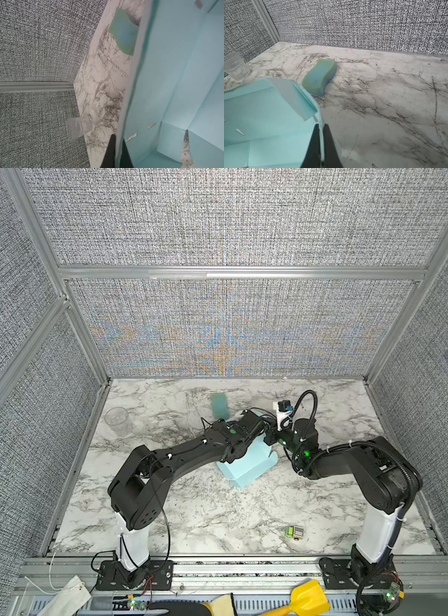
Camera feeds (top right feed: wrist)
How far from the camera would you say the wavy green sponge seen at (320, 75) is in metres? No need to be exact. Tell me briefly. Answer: About 0.29 m.
